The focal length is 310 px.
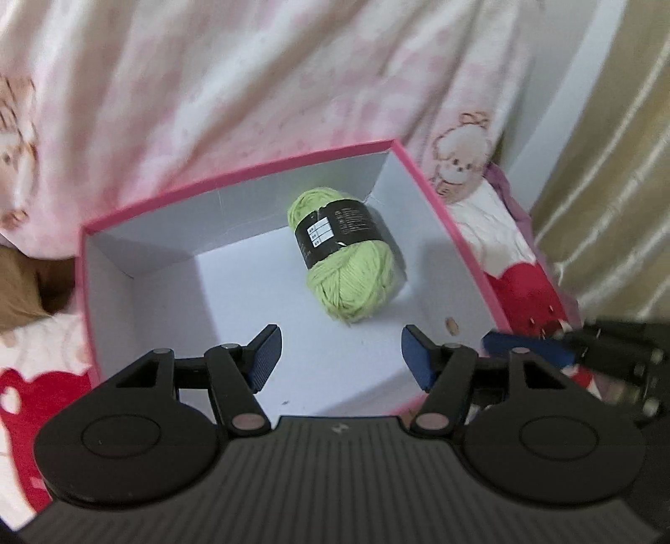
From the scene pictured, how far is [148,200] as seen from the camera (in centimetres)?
19.9

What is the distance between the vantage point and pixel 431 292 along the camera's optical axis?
0.29 m

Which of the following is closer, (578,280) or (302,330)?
(302,330)

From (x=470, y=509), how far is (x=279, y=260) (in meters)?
0.28

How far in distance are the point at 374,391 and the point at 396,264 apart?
0.447 feet

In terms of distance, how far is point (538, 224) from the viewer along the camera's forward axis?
575 millimetres

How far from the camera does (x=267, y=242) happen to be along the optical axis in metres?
0.31

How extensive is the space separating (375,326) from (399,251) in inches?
3.29

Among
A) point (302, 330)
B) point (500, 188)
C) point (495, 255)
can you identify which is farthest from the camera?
point (500, 188)

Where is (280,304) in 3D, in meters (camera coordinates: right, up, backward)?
(-0.054, -0.042, -0.290)

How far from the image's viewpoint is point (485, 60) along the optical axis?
0.837 ft

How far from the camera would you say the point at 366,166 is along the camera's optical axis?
0.938 feet

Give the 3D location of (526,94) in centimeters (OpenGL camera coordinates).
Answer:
(44.9, 39.3, -56.7)

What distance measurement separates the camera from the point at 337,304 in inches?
10.02

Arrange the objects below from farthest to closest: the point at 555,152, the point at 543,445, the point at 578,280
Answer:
1. the point at 555,152
2. the point at 578,280
3. the point at 543,445

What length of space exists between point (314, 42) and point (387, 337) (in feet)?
0.90

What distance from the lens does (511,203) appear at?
0.41 metres

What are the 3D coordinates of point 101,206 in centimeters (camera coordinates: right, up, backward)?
(-20.1, 4.5, -20.8)

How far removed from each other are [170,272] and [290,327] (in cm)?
13.5

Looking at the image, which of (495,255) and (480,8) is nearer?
(480,8)

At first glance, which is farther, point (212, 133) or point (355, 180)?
point (355, 180)

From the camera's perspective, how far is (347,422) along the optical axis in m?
0.06

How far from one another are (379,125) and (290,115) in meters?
0.09
